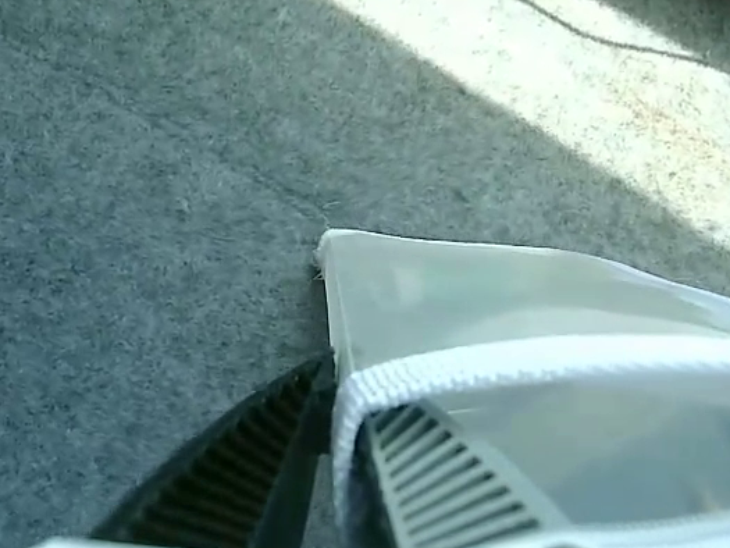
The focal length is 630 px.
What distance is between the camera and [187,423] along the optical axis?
29.3 cm

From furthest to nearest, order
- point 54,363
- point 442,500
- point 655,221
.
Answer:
point 655,221, point 54,363, point 442,500

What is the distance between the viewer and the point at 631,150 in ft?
1.058

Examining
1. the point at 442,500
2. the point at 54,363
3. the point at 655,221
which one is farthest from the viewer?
the point at 655,221

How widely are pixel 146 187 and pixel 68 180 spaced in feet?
0.124

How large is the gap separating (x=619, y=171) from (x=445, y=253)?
0.103m

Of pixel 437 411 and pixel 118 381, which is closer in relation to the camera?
pixel 437 411

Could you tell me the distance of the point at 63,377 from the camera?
29.3 cm

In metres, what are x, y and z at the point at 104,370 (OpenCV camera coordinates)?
(-0.122, 0.046, 0.295)

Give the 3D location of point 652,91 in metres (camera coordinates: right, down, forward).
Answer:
(0.148, -0.094, 0.328)

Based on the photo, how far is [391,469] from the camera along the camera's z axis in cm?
10.0

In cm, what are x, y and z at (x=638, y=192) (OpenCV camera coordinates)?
(13.8, -4.1, 32.0)

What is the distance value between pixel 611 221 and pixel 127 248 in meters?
0.239

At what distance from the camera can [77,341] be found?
29.6cm

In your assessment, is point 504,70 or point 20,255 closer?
point 20,255

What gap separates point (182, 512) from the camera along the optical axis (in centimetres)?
8.8

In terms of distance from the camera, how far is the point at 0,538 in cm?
28.1

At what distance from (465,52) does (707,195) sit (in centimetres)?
14.2

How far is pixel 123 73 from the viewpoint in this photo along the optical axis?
0.316m

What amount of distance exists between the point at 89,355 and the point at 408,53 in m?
0.217

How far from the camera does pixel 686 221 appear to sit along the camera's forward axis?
1.045ft

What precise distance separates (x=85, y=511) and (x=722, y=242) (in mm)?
331

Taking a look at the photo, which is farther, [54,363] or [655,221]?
[655,221]
